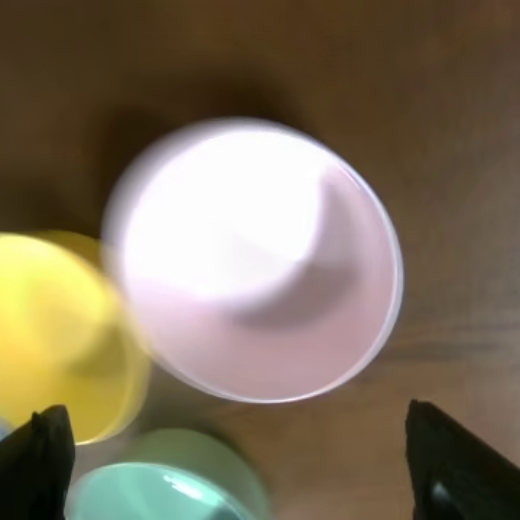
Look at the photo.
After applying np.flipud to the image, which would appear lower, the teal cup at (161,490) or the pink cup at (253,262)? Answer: the pink cup
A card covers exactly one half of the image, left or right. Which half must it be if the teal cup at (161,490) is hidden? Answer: left
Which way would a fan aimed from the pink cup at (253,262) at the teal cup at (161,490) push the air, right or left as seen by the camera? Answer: left
